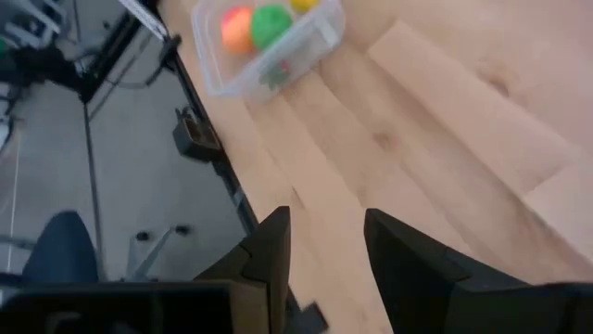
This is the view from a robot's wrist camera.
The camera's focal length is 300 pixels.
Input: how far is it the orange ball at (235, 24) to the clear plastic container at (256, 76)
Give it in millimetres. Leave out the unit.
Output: 116
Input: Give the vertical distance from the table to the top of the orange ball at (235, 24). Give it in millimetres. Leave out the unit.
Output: 50
